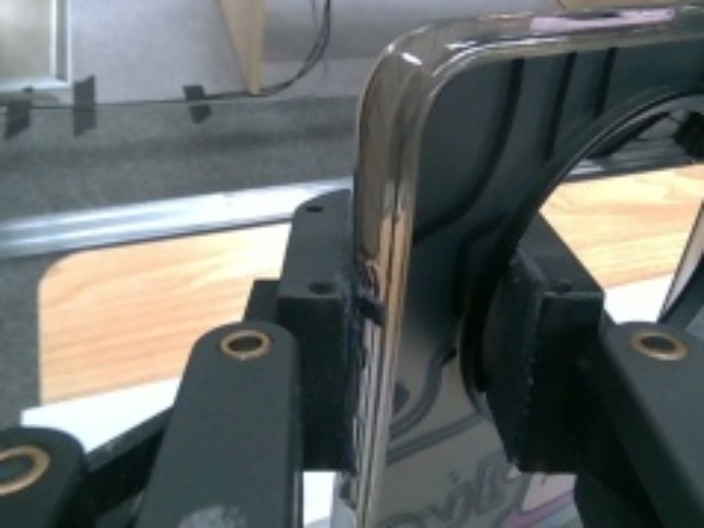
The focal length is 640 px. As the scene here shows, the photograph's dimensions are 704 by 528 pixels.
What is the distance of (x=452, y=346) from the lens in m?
0.091

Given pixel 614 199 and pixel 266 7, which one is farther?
pixel 266 7

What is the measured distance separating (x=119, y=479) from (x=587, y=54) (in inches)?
2.86

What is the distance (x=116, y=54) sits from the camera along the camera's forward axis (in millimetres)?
1675

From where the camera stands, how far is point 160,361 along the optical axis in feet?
1.021

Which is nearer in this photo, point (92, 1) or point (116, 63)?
point (116, 63)

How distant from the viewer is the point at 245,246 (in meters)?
0.367

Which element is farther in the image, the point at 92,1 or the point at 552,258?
the point at 92,1

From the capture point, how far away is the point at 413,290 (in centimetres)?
8.4

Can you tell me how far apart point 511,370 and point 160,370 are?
25.2cm

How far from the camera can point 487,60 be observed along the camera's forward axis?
7.2 centimetres

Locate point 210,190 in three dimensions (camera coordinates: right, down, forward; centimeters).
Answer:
(-30.4, -15.9, 137.1)

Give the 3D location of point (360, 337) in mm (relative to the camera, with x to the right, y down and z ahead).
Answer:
(1, 10, 88)

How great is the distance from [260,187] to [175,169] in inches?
7.67

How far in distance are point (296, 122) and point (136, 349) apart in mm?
1315

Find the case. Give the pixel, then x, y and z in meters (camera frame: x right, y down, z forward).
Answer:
(484, 107), at (0.016, -0.018, 0.075)

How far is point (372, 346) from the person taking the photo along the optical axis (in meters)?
0.087

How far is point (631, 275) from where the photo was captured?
15.92 inches
